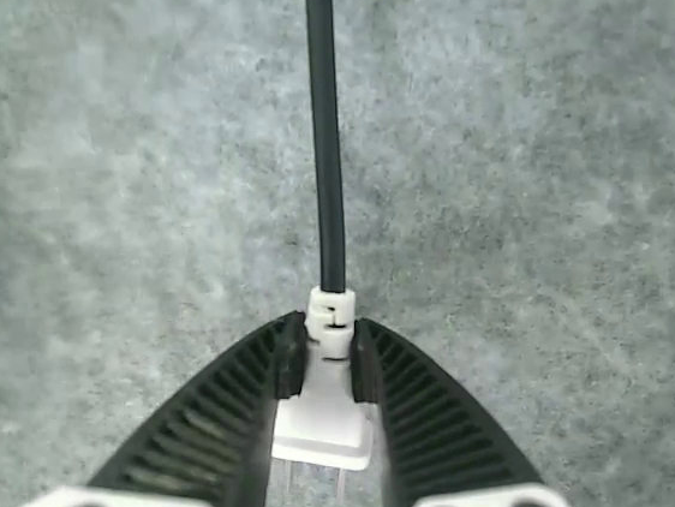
Q1. For this image, is the spot at (x=303, y=225) less than 2.5 in away from the camera? (Y/N)
A1. N.

Q2. Would you say the spot at (x=43, y=459) sits under 5 in away from the camera? (Y/N)
A2. N.

Q3. Check whether the distance from the camera to the spot at (x=610, y=358) is below 4 in. (Y/N)
A3. N.

Q4. Depth of the spot at (x=484, y=66) from the viewer?
A4. Around 5.6 in.

Q5. Tell me the distance between the spot at (x=303, y=225) and the spot at (x=484, y=66).
A5. Around 2.5 in.

